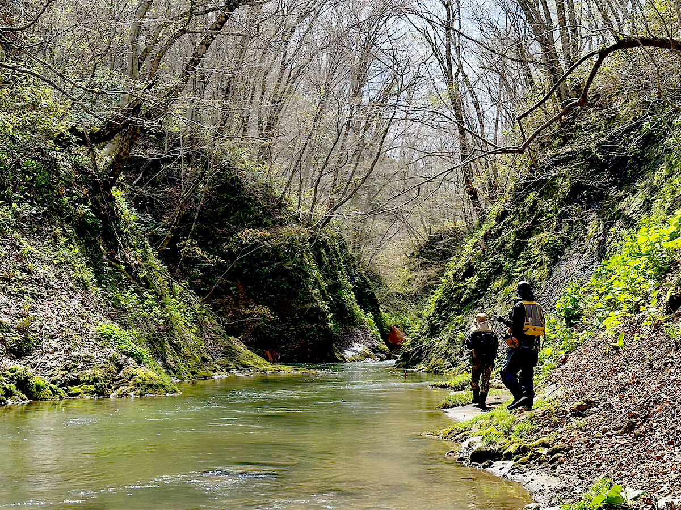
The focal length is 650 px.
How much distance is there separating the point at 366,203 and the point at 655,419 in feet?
116

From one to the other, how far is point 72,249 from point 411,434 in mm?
10535

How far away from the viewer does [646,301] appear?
27.0 ft

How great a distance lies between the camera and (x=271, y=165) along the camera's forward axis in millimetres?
28969

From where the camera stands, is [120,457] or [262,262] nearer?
[120,457]

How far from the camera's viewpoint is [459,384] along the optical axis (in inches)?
555

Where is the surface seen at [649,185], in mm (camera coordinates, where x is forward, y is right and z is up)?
(13539, 6427, 1446)

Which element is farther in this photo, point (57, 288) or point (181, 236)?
point (181, 236)

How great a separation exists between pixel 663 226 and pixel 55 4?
1765cm

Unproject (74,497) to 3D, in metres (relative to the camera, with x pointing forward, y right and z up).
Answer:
(5.43, -2.22, -2.02)

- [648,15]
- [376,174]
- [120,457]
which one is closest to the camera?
[120,457]

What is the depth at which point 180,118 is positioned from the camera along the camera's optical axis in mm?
10555

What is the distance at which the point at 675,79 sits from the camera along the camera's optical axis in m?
12.2

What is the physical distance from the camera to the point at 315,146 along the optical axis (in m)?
30.7

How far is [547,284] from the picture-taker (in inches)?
625

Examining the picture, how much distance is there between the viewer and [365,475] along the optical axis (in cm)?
653

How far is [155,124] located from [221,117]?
1410cm

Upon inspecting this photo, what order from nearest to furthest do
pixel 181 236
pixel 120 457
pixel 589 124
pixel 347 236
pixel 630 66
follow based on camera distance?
pixel 120 457, pixel 630 66, pixel 589 124, pixel 181 236, pixel 347 236

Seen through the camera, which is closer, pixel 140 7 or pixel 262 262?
pixel 140 7

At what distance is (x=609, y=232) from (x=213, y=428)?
929 cm

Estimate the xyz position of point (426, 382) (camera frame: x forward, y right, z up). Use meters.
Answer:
(17.02, 2.25, -3.33)

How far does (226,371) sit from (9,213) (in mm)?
8323

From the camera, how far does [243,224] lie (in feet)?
88.5
